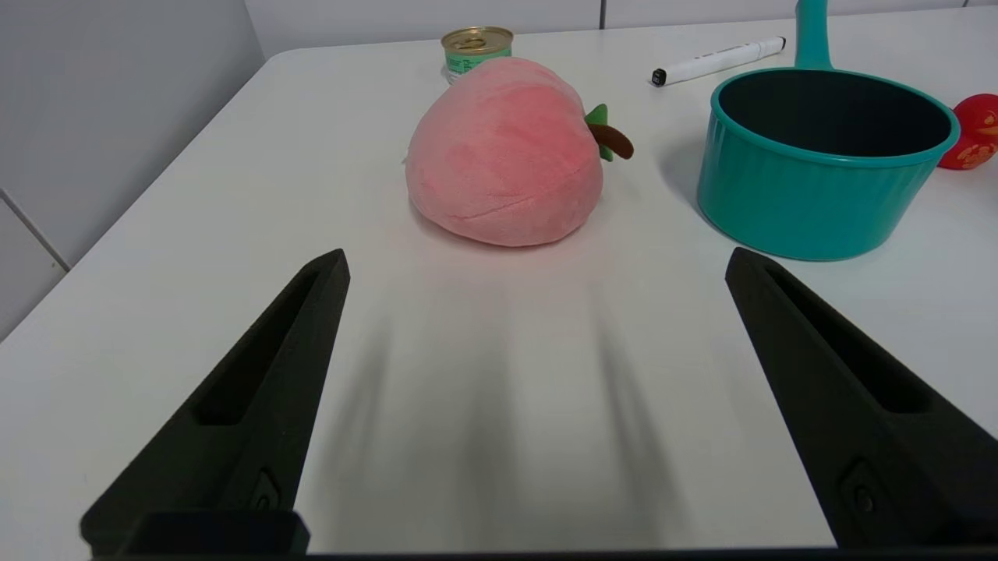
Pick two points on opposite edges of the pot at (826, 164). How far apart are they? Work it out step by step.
True size ≈ 11.8 cm
Edge pixels: (730, 78), (897, 226)
Size in pixels = √((897 - 730)² + (226 - 78)²) = 223 px
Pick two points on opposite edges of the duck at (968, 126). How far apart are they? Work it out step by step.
True size ≈ 4.3 cm
Edge pixels: (968, 97), (968, 169)
Size in pixels = 169 - 97 = 72 px
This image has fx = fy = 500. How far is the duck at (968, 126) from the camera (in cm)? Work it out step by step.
Distance = focal length × true size / size in pixels = 500 × 4.3 / 72 = 29.9 cm
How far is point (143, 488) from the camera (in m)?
0.063
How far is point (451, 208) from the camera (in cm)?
25.4
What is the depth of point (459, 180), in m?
0.242
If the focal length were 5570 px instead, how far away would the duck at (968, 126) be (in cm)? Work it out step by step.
Distance = focal length × true size / size in pixels = 5570 × 4.3 / 72 = 332.7 cm
